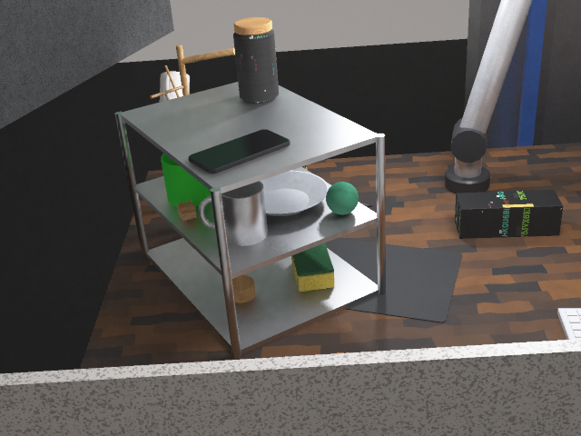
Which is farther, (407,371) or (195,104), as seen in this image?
(195,104)

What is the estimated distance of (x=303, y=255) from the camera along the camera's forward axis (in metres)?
1.41

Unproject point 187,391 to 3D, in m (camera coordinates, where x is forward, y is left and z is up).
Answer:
(0.846, 0.115, -0.194)

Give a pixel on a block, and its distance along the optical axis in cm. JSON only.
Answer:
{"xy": [186, 210], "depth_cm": 132.4}

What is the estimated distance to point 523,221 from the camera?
1499mm

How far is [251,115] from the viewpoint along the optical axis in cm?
134.0

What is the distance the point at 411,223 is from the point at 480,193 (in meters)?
0.15

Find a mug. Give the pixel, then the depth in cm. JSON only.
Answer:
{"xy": [241, 214], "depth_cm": 121.7}

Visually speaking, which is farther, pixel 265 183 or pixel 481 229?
pixel 481 229

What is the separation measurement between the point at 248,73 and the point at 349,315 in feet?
1.54

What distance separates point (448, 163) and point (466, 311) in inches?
23.30

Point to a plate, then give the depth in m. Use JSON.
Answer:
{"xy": [292, 193], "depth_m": 1.390}

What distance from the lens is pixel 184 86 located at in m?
1.57

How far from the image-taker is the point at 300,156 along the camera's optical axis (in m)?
1.18

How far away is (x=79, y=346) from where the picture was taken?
9.151 ft

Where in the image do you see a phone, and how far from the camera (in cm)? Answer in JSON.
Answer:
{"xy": [238, 151], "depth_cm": 119.1}

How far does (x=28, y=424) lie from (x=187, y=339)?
0.45 meters

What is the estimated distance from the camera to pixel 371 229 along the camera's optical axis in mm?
1583

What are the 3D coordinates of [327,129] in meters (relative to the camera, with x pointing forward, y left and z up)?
(1.264, -0.061, 0.148)

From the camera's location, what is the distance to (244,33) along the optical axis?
1.33 metres

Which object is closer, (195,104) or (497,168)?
(195,104)
